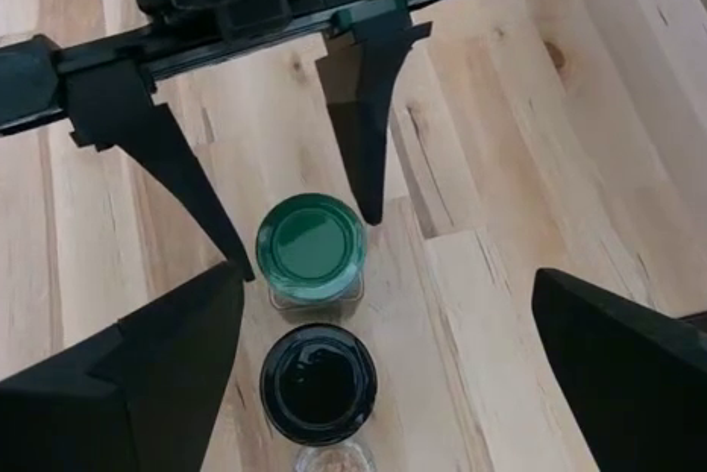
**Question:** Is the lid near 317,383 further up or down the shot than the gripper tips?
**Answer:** Down

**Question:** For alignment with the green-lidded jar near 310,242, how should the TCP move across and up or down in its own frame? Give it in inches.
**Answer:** Left by 1.0 inches / down by 1.1 inches

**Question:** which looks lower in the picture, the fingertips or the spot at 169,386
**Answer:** The spot at 169,386

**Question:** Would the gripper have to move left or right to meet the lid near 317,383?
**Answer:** Left

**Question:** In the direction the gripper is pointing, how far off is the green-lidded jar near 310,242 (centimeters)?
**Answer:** About 8.5 centimeters

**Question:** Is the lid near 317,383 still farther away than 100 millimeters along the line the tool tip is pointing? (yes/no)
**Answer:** No

